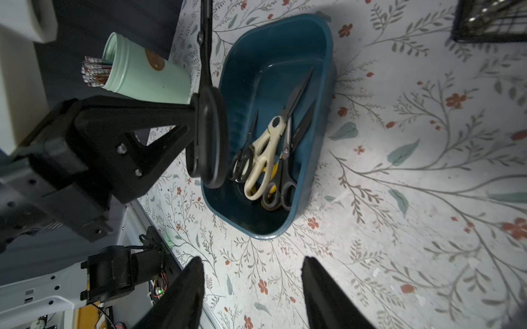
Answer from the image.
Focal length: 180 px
Operator: Is the green cup less than 500 mm away from the gripper tips or not?
[a] Yes
[b] No
Robot: [a] Yes
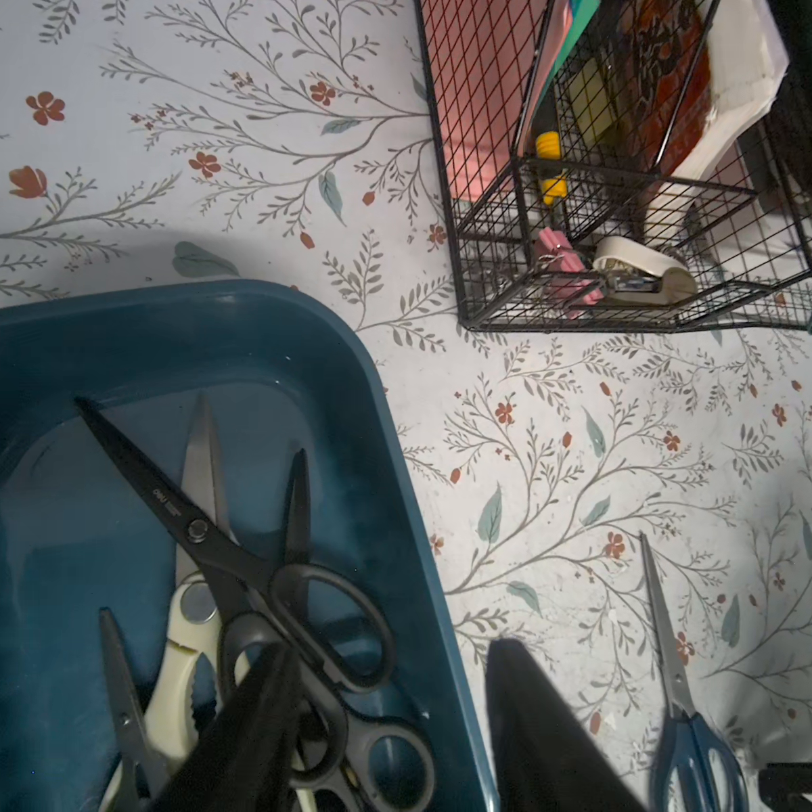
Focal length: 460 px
Operator: Is the dark blue scissors located at (x=687, y=742) less than 100 mm away from the gripper tips or not?
[a] Yes
[b] No
Robot: [b] No
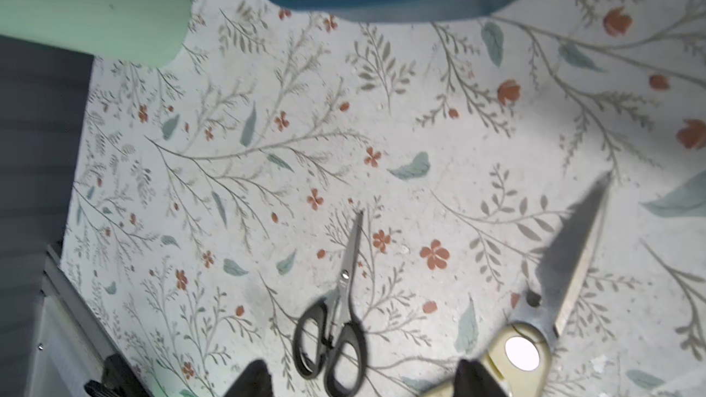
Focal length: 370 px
Operator: Is the thin metal blade located at (x=565, y=262) less than 220 mm away from the gripper tips or not?
[a] No
[b] Yes
Robot: [b] Yes
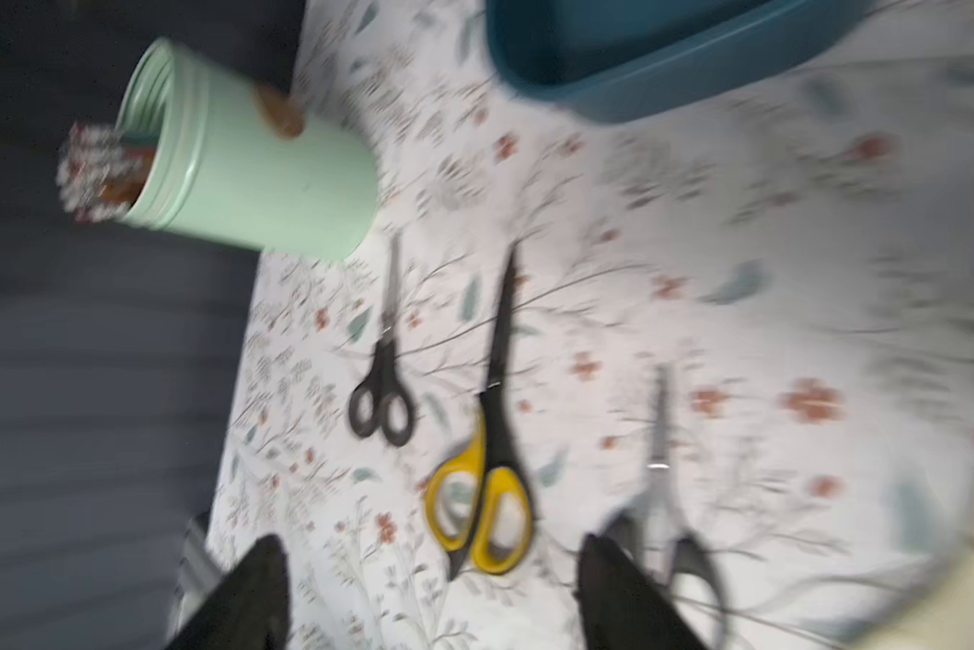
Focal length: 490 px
Operator: Is the scissors located at (x=488, y=463) less than 79 mm away from the gripper tips or not?
[a] No
[b] Yes
Robot: [a] No
